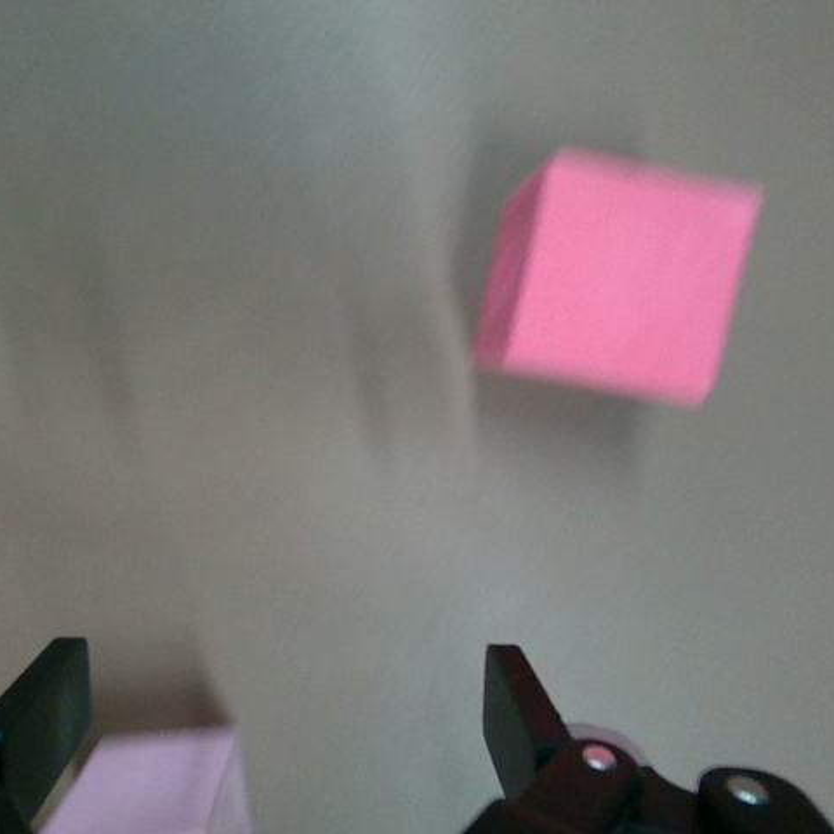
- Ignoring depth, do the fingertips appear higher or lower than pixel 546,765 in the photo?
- higher
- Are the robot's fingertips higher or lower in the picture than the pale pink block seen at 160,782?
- higher
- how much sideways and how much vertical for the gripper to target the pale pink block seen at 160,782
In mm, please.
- 52 mm left / 76 mm down
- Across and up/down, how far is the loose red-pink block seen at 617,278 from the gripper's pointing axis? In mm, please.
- 91 mm right / 101 mm up
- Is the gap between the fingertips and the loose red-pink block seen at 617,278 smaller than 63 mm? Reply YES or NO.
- NO
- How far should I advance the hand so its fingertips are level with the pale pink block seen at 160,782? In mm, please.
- 74 mm
